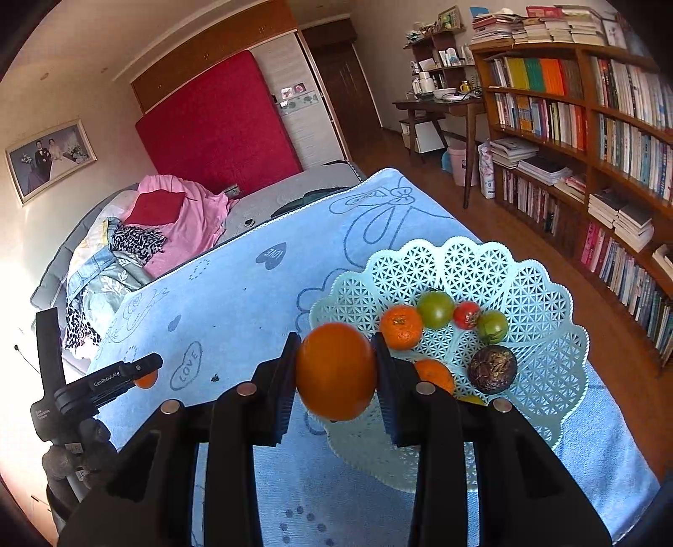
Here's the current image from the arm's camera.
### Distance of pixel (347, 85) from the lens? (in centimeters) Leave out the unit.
421.5

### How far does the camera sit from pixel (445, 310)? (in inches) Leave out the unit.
8.1

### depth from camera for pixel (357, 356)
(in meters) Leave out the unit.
0.102

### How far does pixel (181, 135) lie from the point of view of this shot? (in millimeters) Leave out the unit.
2453

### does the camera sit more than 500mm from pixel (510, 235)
yes

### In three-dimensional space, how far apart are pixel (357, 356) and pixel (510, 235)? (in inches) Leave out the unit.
62.1

